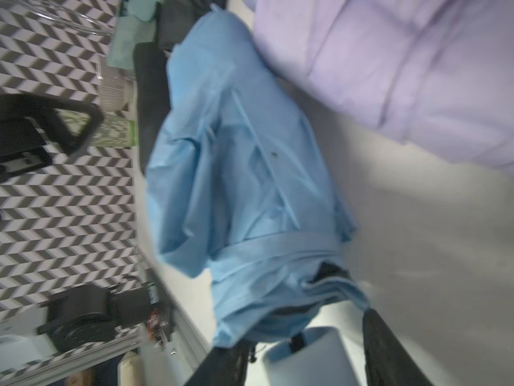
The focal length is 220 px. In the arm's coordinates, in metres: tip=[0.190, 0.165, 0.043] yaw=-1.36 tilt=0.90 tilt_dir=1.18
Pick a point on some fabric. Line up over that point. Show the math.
Fabric: at (247, 212)
Going straight down, the gripper lands at: (334, 297)
Offset right in the picture ≈ -0.004 m
Offset up in the picture ≈ 0.046 m
Picture right, in the arm's axes = (cos(yaw), sin(yaw)) = (cos(-1.36), sin(-1.36)) = (0.209, -0.978)
Picture up, in the arm's axes = (-sin(yaw), cos(yaw)) = (0.978, 0.209)
Move = offset right × picture right + offset up × picture up = -0.004 × (0.209, -0.978) + 0.046 × (0.978, 0.209) = (0.044, 0.014) m
New position = tip + move = (0.190, 0.165) + (0.044, 0.014) = (0.234, 0.179) m
Length of the move = √(0.044² + 0.014²) = 0.046 m
Already lined up (within 0.02 m)? 0.046 ≥ 0.02, so no
